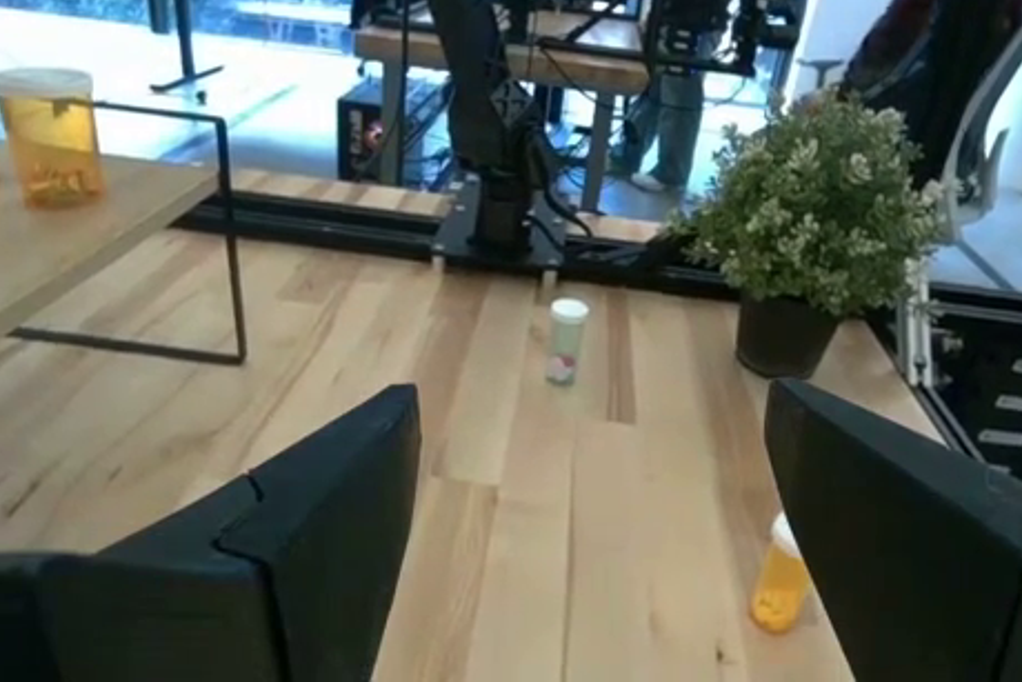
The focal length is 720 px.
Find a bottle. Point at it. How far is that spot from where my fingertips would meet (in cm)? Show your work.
Where the fingertips would meet: pixel (594, 414), depth ≈ 11.0 cm
Bottle: pixel (43, 94), depth ≈ 35.3 cm
Forward = object depth - fingertip depth = 35.3 - 11.0 = 24.3 cm
Right of the fingertips ≈ -25.0 cm
Down from the fingertips ≈ -11.5 cm
Total distance = sqrt(forward^2 + right^2 + down^2) = sqrt(24.3^2 + (-25.0)^2 + (-11.5)^2) = 36.7 cm
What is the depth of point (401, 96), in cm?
204.3
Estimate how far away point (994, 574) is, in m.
0.062
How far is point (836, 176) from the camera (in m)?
0.474
